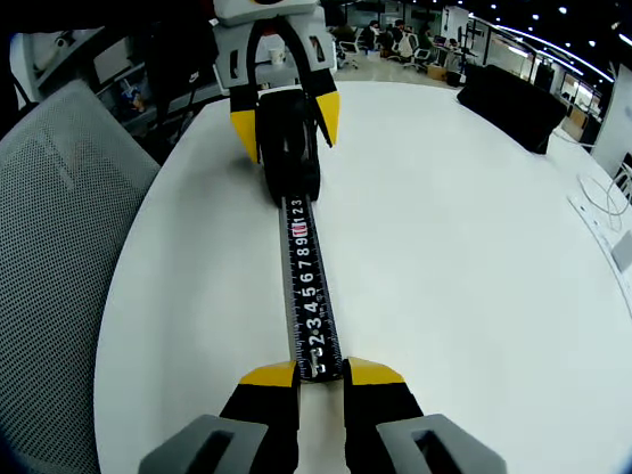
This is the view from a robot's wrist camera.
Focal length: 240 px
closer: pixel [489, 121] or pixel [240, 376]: pixel [240, 376]
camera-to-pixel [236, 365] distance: 123 millimetres
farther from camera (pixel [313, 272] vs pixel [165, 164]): pixel [165, 164]
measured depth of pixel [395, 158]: 248 millimetres
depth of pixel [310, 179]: 184 millimetres
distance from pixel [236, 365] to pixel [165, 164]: 291 millimetres
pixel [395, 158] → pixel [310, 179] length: 119 millimetres
